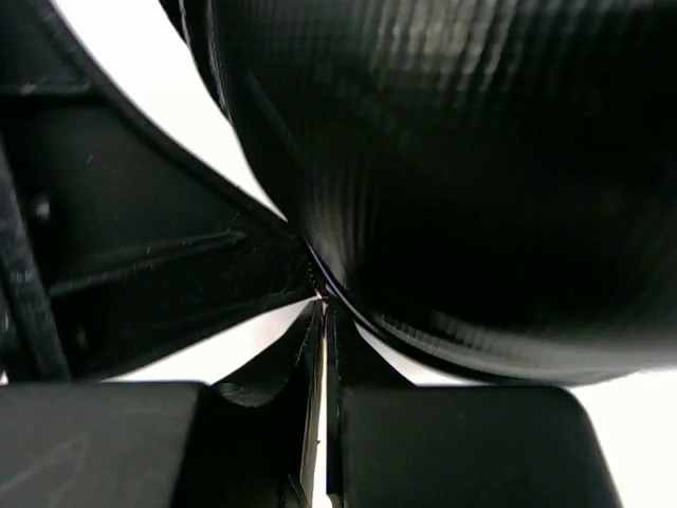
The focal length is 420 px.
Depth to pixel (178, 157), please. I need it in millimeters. From where the picture was taken, pixel (178, 157) is about 96 mm away.
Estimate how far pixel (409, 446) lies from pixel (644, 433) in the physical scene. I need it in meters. In the real scene, pixel (644, 433) and pixel (409, 446) are separated by 0.23 m, point to point.
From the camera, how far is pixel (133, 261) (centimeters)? Pixel (133, 261) appears at a camera distance of 9 cm.
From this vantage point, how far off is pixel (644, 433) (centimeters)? From the viewpoint of this photo, pixel (644, 433) is 20 cm away.
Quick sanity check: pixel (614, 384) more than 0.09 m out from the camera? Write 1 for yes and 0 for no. 1
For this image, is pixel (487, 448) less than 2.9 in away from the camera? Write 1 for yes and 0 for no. 1
